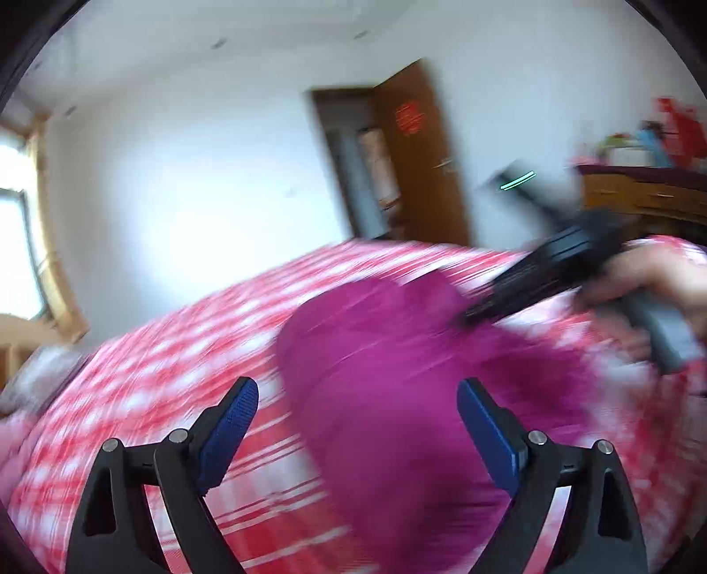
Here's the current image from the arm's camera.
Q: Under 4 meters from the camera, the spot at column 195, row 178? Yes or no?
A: yes
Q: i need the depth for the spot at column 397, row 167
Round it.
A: 2.6 meters
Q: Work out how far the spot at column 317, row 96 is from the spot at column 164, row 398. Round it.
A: 2.8 meters
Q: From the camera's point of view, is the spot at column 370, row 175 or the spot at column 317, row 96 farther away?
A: the spot at column 370, row 175
